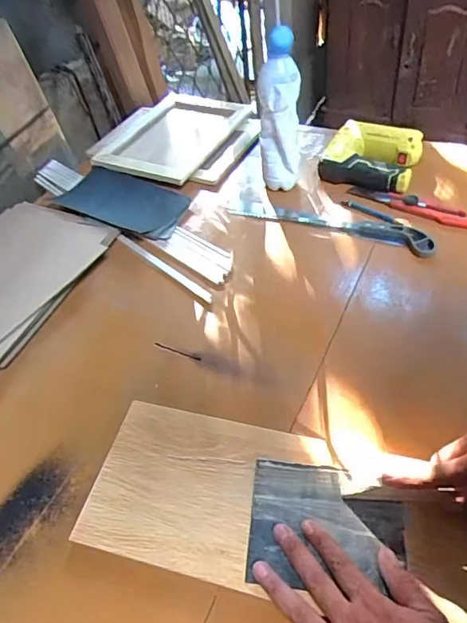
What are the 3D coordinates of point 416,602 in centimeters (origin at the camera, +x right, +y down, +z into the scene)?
(14.6, 23.2, 37.9)

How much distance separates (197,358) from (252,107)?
0.609 metres

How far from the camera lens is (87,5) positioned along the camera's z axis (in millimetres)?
920

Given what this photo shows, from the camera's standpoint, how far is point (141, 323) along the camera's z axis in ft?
2.108

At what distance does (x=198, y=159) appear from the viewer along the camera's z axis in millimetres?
856

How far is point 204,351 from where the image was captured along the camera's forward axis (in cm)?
60.7

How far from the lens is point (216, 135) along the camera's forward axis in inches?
36.02

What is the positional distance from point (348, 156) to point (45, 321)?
1.794ft

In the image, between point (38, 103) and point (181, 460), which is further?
point (38, 103)

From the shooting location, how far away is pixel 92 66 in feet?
3.445

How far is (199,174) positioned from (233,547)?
0.619 meters

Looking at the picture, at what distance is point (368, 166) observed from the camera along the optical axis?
788 millimetres

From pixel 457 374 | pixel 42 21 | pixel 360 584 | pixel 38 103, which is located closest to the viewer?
pixel 360 584

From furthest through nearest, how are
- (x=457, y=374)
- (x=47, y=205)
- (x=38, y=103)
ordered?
(x=38, y=103) > (x=47, y=205) > (x=457, y=374)

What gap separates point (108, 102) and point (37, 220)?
48.0 cm

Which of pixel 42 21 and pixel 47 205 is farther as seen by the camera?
pixel 42 21

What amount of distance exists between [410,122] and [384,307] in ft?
5.331

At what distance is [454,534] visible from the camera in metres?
0.426

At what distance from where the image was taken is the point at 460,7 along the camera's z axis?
1.627 m

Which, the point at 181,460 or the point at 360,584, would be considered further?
the point at 181,460

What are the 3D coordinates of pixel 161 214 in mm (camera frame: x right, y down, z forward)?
(-117, -157, 773)

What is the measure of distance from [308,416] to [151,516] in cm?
19.8

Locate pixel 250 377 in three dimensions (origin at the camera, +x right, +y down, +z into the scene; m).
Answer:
(0.021, 0.080, 0.580)
